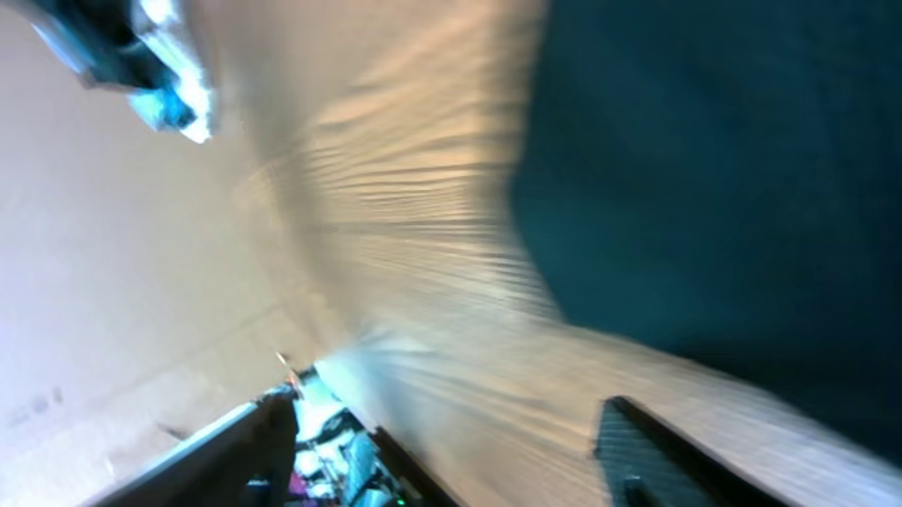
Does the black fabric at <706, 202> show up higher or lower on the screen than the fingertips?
Higher
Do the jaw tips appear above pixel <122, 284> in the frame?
No
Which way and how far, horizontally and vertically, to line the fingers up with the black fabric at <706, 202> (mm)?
Right 59 millimetres / up 38 millimetres
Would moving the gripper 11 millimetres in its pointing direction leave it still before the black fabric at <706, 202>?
Yes
